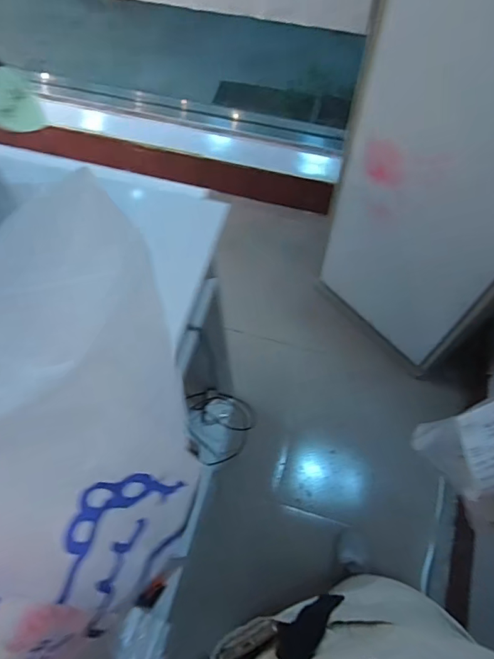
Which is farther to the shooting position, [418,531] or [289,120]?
[289,120]

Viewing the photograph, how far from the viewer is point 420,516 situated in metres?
1.315

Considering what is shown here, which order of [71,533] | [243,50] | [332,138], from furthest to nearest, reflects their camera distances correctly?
[243,50]
[332,138]
[71,533]

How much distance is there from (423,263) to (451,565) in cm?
80.3

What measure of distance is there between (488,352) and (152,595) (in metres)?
1.133

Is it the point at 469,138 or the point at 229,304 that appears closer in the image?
the point at 469,138

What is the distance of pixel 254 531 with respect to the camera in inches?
57.94

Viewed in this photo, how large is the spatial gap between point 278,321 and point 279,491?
542 mm

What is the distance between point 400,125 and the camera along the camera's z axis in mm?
1096

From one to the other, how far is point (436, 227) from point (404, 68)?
354 millimetres

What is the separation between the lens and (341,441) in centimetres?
145.1

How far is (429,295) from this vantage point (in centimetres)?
120.3

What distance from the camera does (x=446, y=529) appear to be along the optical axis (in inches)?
50.13

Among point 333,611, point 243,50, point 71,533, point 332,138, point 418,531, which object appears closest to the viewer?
point 71,533

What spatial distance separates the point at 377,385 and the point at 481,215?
2.074 feet

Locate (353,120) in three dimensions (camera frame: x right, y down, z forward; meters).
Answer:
(0.242, -0.475, 1.075)

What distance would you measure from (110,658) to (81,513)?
3.301 ft

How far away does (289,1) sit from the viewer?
50.82 inches

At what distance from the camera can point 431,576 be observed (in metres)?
1.242

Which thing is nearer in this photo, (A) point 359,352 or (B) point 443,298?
(B) point 443,298

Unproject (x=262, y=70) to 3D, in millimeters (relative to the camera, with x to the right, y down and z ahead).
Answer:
(65, -1070, 1958)

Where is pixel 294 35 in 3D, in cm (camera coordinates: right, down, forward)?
(18.4, -113.1, 182.8)

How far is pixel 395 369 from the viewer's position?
142.4 cm
